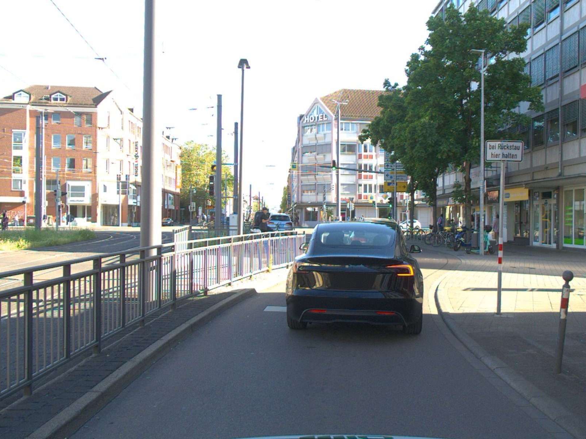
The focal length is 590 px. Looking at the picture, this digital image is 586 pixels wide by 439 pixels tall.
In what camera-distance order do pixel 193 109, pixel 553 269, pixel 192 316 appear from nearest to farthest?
1. pixel 192 316
2. pixel 553 269
3. pixel 193 109

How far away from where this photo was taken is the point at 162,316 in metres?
8.34

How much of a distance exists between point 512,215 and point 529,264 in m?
17.3

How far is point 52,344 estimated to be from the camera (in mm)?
4968

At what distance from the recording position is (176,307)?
889cm

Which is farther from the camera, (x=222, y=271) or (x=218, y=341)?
(x=222, y=271)

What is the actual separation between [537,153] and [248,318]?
27.2 metres

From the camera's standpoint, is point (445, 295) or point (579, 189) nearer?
point (445, 295)

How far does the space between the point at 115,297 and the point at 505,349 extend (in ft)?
14.6

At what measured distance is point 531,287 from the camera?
1297 cm

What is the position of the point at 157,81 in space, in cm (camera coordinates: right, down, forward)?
(-221, -215, 977)

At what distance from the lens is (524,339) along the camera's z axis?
728 centimetres

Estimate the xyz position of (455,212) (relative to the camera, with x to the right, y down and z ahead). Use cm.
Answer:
(1301, -53, 4698)

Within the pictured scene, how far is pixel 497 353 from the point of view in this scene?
6658 mm

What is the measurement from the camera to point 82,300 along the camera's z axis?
5.66 metres

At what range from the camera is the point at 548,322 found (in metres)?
8.48

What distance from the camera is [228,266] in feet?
37.6

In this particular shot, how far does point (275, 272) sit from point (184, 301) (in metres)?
4.88

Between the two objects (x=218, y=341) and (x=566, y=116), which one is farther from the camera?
(x=566, y=116)

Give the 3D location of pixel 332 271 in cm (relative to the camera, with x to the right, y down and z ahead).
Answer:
(47, 60, 709)

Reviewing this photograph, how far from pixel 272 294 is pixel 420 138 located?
1795 cm

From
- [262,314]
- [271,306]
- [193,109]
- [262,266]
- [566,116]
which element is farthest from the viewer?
[566,116]

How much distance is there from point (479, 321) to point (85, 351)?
5.55 metres
